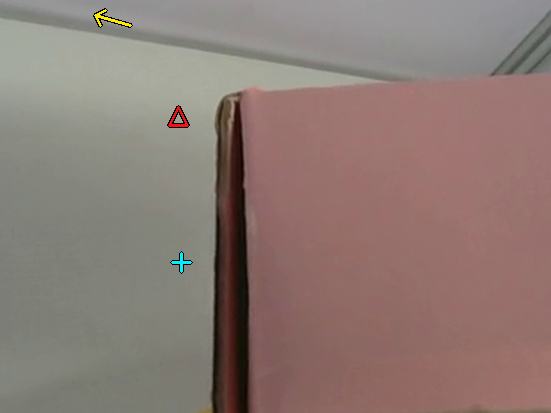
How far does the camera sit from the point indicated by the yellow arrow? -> Approx. 458 millimetres.
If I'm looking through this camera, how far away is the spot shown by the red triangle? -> Approx. 425 millimetres.
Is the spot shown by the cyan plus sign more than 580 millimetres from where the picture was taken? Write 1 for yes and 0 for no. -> 0
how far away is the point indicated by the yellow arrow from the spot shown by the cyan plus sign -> Approx. 236 millimetres.
